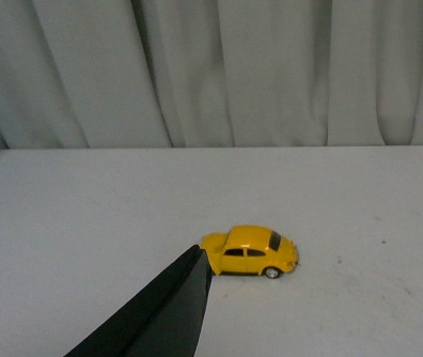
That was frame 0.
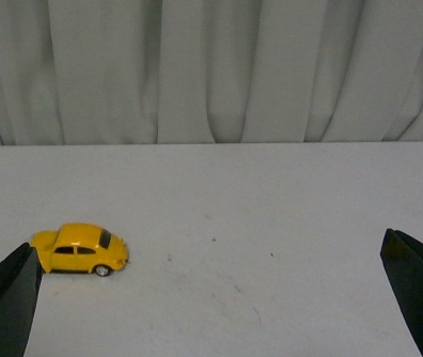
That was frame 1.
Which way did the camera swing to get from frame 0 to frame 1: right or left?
right
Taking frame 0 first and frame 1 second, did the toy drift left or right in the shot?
left
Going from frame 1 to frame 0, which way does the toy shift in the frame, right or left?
right
